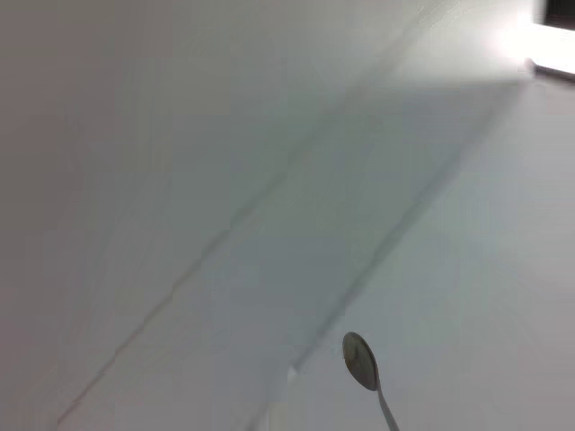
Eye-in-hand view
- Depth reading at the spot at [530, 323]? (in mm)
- 822 millimeters.
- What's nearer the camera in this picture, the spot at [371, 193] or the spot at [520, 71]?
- The spot at [371, 193].
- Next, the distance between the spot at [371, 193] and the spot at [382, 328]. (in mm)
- 229 millimeters.
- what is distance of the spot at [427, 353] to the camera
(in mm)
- 849 millimeters.
